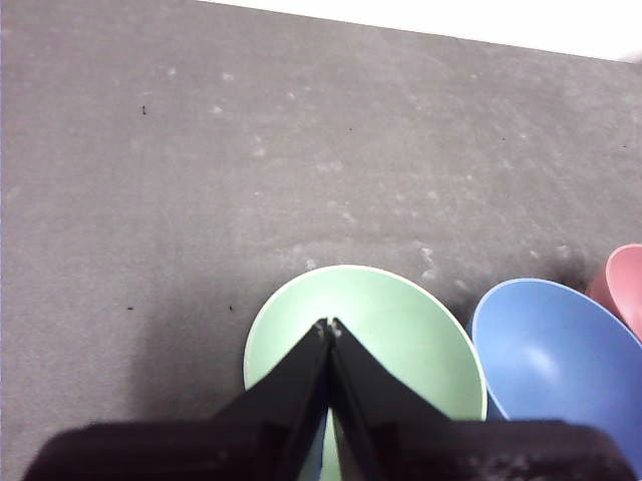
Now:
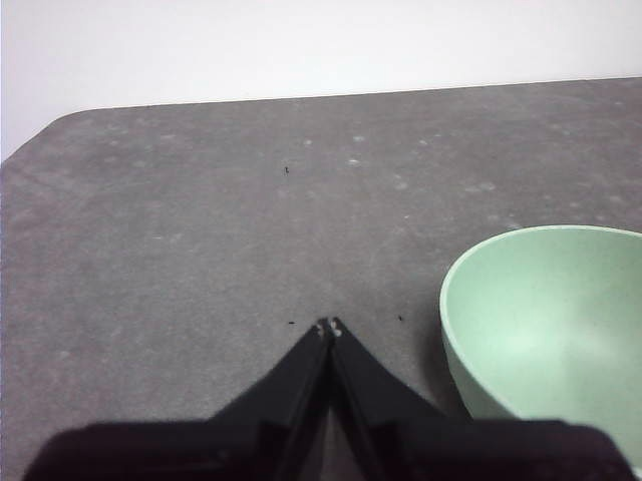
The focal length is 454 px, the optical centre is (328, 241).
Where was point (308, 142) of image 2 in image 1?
[172, 72]
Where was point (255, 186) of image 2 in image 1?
[106, 130]
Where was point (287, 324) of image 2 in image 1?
[126, 309]
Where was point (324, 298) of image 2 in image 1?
[165, 282]
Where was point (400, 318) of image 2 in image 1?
[230, 308]
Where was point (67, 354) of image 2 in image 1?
out of view
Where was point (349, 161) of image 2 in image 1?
[213, 109]
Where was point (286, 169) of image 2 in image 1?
[143, 110]
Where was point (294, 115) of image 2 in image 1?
[160, 25]
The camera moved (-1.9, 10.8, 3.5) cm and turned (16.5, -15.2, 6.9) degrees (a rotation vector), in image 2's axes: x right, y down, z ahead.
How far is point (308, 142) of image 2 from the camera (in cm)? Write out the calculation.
Same point in image 1: (172, 72)
Lens distortion: small
With the camera's turn undone = (172, 72) rotated by (-16.5, 15.2, -6.9) degrees = (294, 226)
Disparity in y = 226 - 142 = 84 px
Pixels from centre = 226 - 241 = -15 px
Depth = (focal length * move down - pixels from centre * move ahead) / disparity = (454 * 10.8 - (-15) * 3.5) / 84 = (4903.2 - (-52.5)) / 84 = 4955.7 / 84 = 59.0 cm
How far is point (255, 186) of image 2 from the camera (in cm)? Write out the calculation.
Same point in image 1: (106, 130)
Lens distortion: small
With the camera's turn undone = (106, 130) rotated by (-16.5, 15.2, -6.9) degrees = (241, 285)
Disparity in y = 285 - 186 = 99 px
Pixels from centre = 285 - 241 = 44 px
Depth = (focal length * move down - pixels from centre * move ahead) / disparity = (454 * 10.8 - 44 * 3.5) / 99 = (4903.2 - 154) / 99 = 4749.2 / 99 = 48.0 cm
